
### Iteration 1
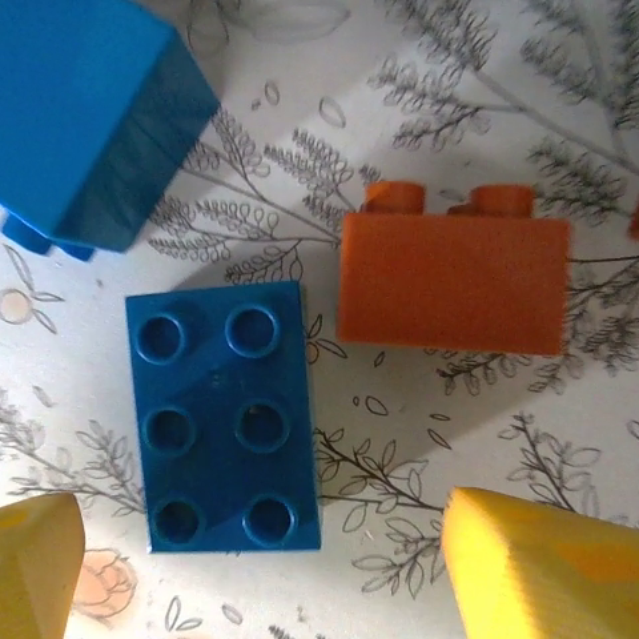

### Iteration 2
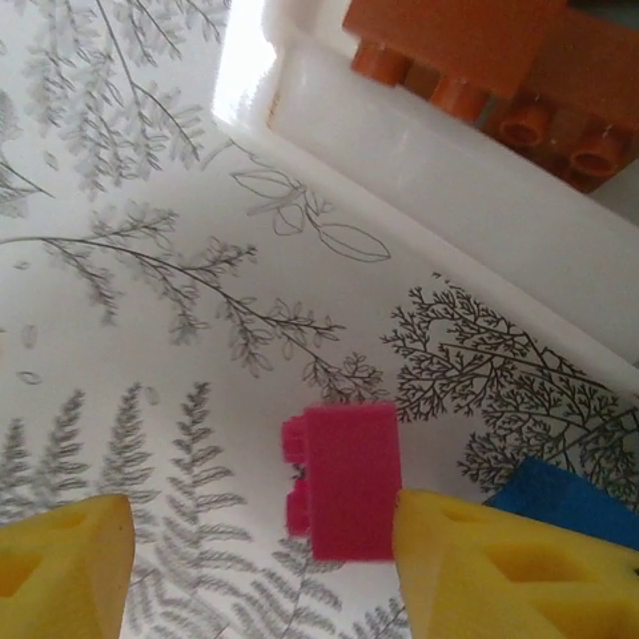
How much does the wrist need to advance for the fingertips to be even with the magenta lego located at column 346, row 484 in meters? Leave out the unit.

0.012

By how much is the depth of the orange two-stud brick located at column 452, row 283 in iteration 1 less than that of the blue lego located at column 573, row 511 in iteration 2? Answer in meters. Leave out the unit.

0.025

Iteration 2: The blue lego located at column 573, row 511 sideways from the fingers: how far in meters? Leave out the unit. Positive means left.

-0.059

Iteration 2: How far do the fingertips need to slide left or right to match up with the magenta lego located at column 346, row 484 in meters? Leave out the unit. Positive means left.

-0.017

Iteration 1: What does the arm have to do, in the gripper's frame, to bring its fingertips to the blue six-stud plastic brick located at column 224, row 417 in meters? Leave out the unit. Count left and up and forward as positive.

(0.007, 0.018, 0.005)

